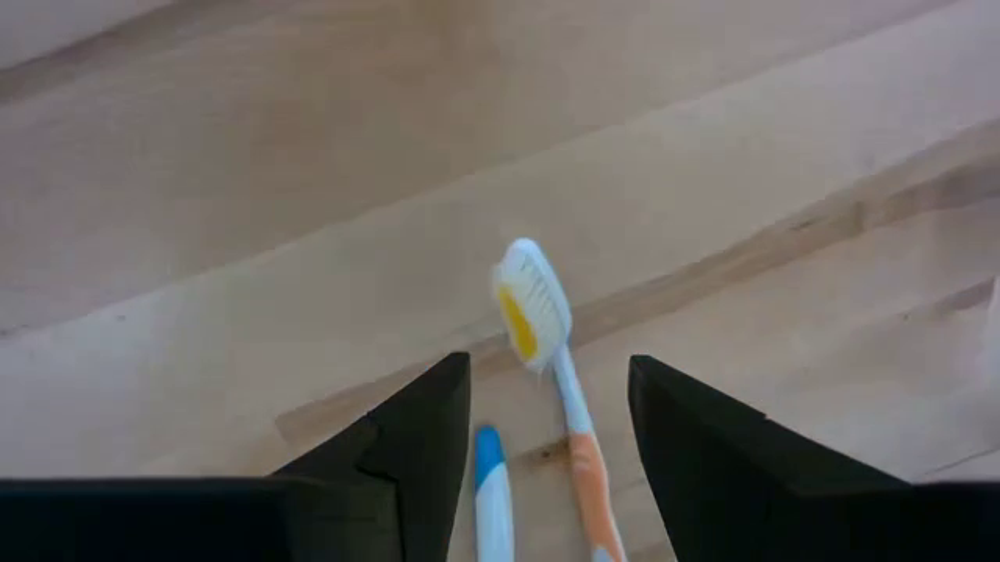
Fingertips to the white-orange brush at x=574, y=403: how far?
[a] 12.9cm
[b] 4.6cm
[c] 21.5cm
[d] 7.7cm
b
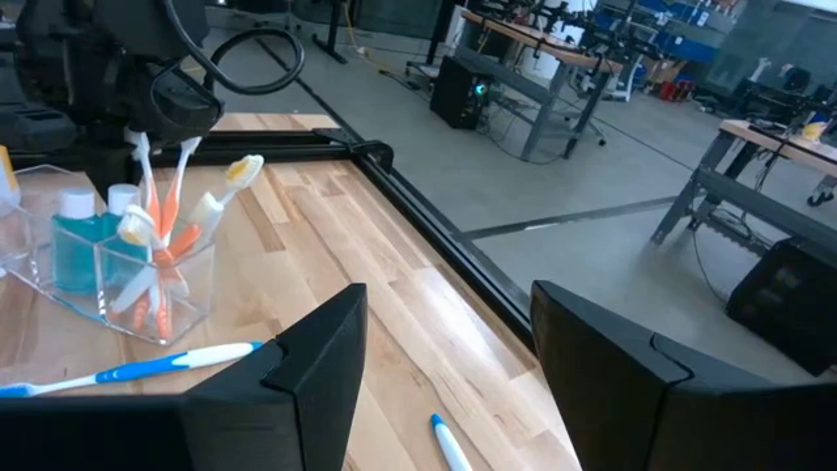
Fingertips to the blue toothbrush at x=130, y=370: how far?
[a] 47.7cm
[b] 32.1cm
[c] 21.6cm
b
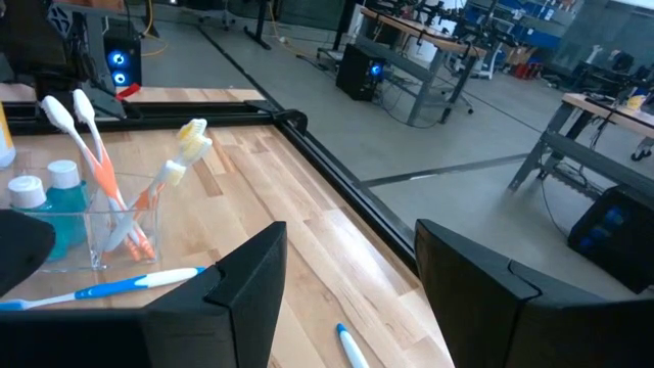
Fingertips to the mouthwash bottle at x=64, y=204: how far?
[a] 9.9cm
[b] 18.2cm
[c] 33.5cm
c
